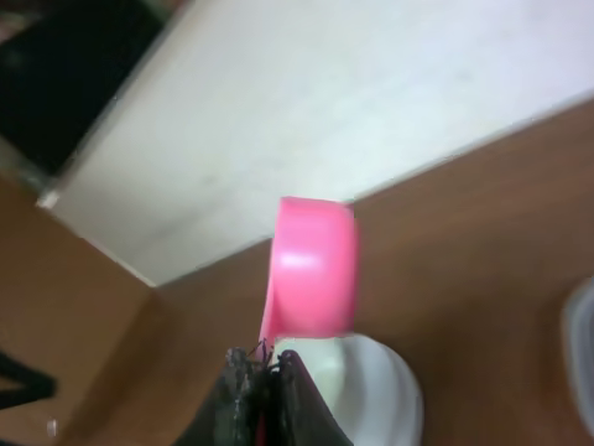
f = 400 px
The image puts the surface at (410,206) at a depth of 56 cm.
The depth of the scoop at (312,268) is 11 cm.
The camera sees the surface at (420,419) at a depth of 33 cm.
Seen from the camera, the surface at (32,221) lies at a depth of 96 cm.
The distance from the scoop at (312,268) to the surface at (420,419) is 28 cm.
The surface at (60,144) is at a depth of 100 cm.
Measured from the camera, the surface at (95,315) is 100 cm away.
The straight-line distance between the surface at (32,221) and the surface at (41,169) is 17 cm.
